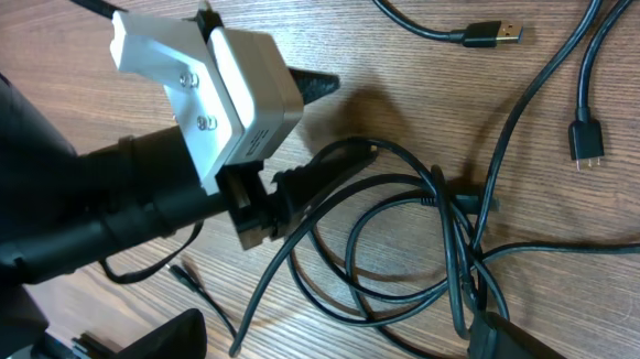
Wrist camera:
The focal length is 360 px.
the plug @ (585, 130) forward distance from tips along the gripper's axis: 12 centimetres
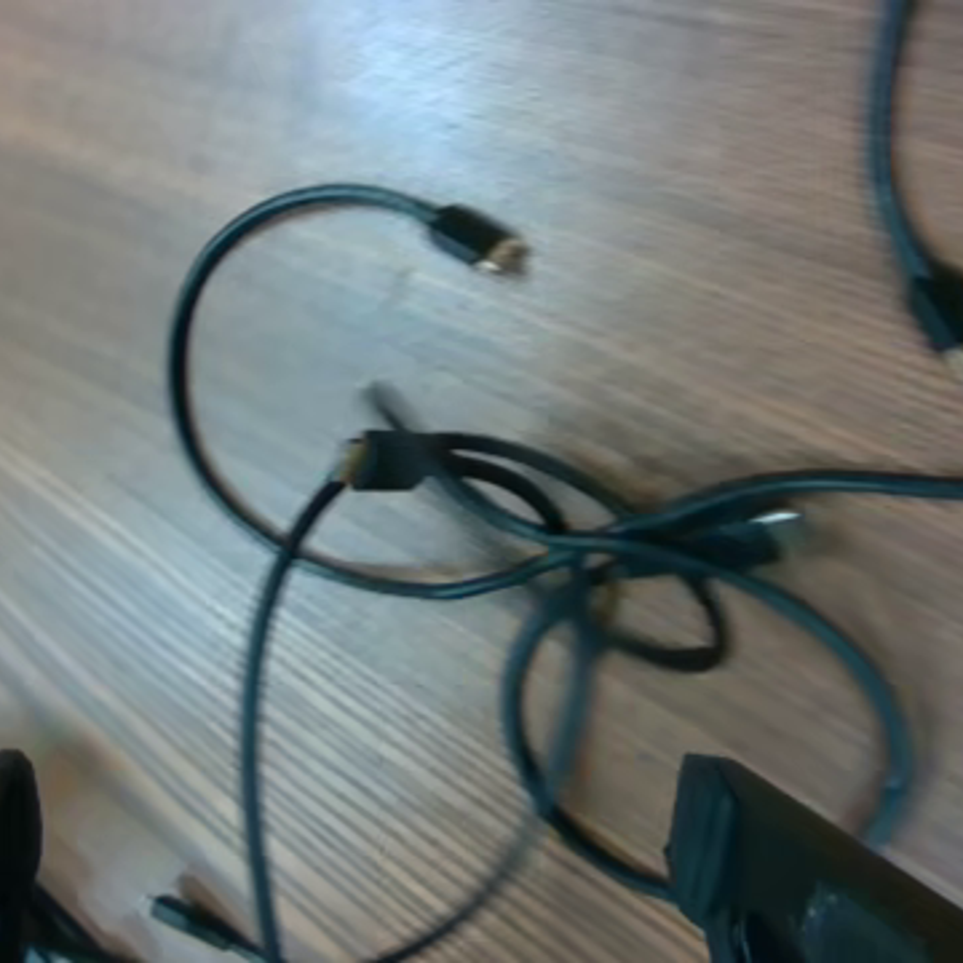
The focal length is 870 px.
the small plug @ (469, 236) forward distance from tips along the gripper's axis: 21 centimetres
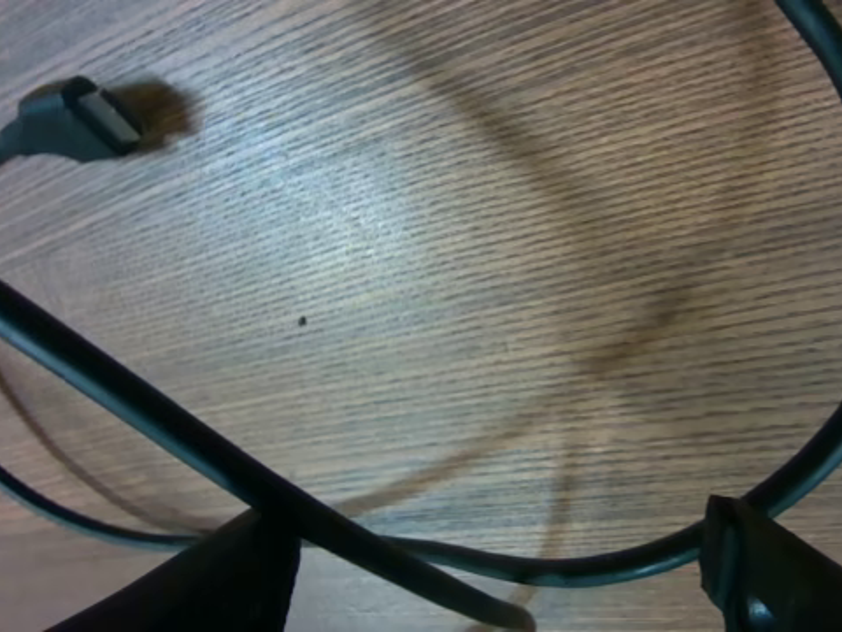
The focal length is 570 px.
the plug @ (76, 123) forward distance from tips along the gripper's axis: 9 centimetres
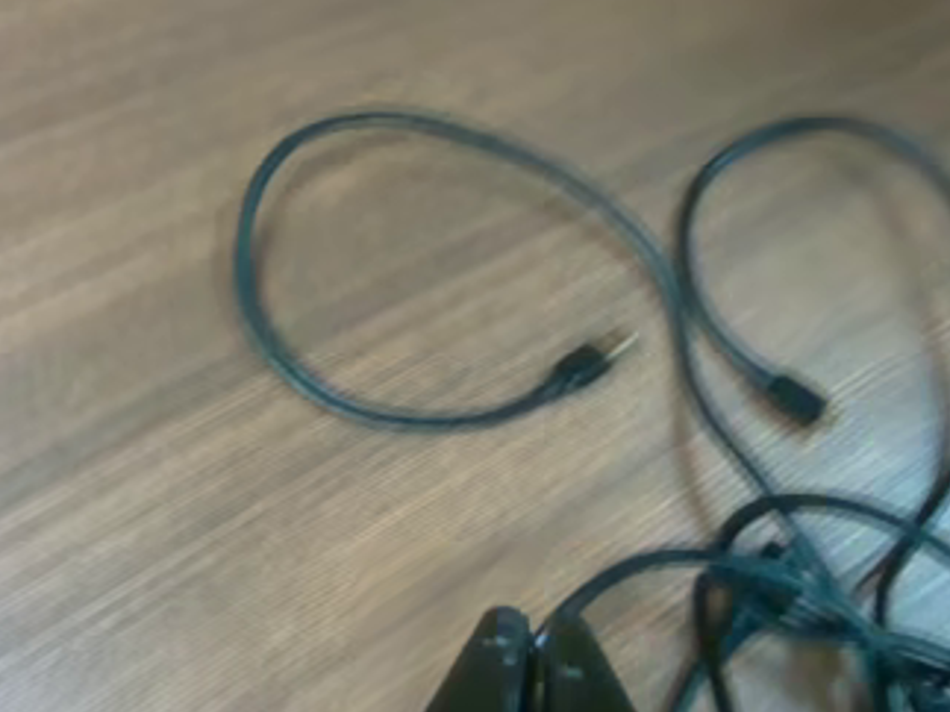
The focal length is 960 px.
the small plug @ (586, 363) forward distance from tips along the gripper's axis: 24 centimetres
